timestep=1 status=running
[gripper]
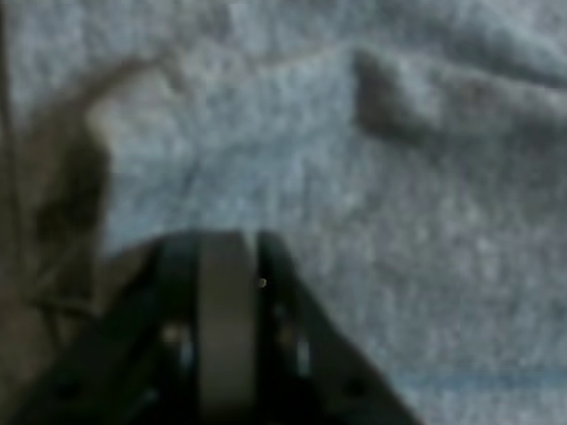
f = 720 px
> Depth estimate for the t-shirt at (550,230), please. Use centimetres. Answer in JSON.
{"answer_cm": 12.5}
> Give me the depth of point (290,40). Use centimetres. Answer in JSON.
{"answer_cm": 11.6}
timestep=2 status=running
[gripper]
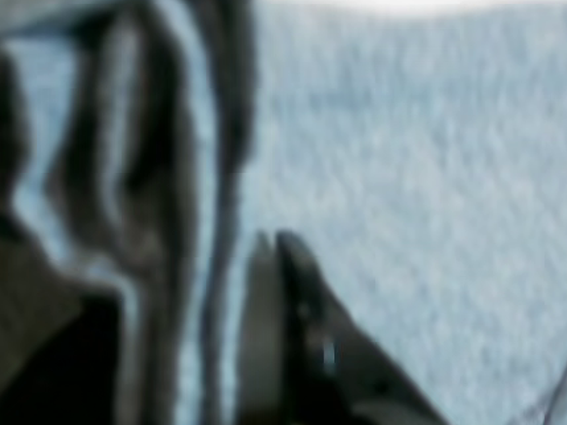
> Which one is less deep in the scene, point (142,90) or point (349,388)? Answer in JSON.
{"answer": "point (349,388)"}
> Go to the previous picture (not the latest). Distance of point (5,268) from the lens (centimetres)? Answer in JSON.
{"answer_cm": 11.5}
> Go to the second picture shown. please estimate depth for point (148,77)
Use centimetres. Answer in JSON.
{"answer_cm": 10.6}
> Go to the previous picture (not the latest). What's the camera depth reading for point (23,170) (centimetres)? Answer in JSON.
{"answer_cm": 11.3}
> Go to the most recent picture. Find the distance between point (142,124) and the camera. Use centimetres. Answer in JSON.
{"answer_cm": 10.5}
